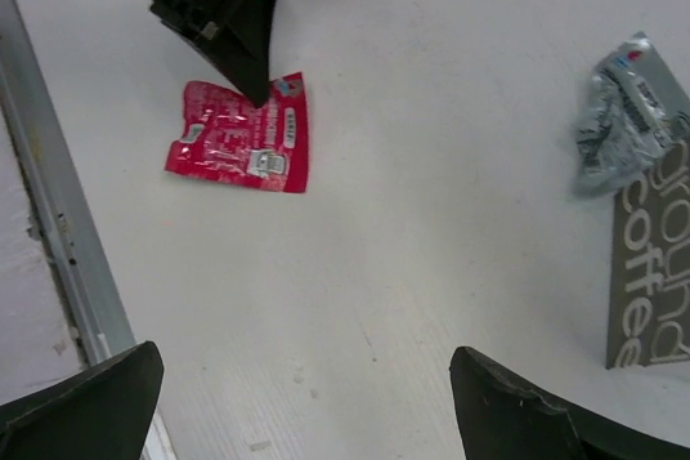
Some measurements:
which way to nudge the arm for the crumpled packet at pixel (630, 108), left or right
Right.
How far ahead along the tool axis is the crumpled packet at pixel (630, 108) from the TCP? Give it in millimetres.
About 250 mm.
